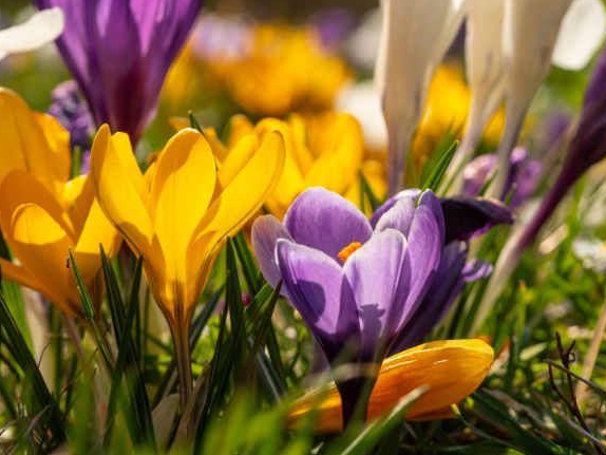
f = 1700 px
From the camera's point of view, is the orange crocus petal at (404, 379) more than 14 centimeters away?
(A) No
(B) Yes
(B)
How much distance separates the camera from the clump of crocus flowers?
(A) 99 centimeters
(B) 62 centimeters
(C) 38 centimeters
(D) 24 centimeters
(C)
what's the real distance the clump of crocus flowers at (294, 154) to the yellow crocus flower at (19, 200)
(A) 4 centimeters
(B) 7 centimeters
(B)
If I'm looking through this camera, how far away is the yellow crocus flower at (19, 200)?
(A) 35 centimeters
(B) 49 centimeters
(A)
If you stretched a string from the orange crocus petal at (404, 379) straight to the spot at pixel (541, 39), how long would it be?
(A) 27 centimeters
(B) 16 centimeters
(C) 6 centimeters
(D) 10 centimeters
(D)
